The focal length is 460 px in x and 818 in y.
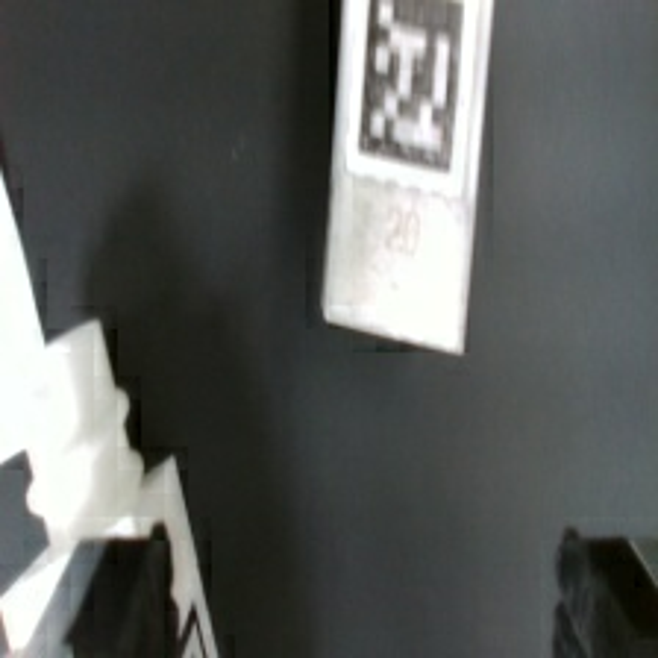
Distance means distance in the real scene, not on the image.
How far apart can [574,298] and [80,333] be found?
12.8 cm

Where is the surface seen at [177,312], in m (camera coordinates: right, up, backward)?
(-0.042, 0.002, -0.126)

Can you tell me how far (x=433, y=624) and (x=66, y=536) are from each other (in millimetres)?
95

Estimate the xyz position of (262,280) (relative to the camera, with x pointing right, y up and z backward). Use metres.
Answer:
(-0.019, 0.007, -0.127)

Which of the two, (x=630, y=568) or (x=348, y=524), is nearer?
(x=630, y=568)

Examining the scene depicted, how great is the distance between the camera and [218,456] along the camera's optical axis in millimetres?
128

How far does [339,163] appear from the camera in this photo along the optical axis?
96 millimetres

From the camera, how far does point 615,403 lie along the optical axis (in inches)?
5.27

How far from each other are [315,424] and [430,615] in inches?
1.78

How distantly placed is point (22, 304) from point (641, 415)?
172 millimetres

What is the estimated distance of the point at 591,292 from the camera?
0.132 m

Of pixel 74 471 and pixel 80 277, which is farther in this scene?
pixel 80 277

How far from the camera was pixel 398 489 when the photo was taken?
13.2 centimetres

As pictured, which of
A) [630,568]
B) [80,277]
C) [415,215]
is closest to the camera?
[630,568]

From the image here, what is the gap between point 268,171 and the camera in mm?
126

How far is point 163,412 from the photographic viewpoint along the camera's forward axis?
12.7cm

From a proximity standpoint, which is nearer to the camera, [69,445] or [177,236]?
[69,445]

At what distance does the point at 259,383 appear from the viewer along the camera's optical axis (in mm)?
128

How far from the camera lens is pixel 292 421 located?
0.129 m

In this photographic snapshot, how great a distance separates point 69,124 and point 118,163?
14 mm

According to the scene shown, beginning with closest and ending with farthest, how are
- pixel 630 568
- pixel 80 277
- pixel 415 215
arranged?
pixel 630 568
pixel 415 215
pixel 80 277

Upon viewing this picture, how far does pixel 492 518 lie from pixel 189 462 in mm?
86

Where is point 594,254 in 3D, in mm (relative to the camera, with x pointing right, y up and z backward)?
(74, 11, -132)
